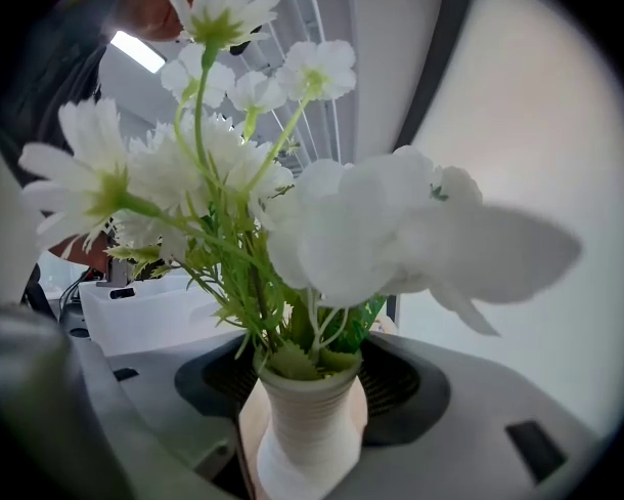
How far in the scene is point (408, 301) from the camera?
1.10m

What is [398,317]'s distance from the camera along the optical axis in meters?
1.29

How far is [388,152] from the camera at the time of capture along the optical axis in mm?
1022

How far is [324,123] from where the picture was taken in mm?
968

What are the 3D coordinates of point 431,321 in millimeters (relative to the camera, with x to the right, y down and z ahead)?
(715, 419, 741)

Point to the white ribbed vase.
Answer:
[309,414]

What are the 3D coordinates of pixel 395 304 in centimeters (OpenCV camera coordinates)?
(78.2, 50.8, 130.1)

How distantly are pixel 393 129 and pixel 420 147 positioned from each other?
20.9cm

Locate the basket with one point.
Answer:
(152, 311)

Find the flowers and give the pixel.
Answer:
[281, 194]

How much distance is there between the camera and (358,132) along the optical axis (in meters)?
0.83

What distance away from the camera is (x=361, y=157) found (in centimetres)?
108.8

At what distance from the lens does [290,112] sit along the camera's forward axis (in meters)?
0.86

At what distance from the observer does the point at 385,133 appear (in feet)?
2.71
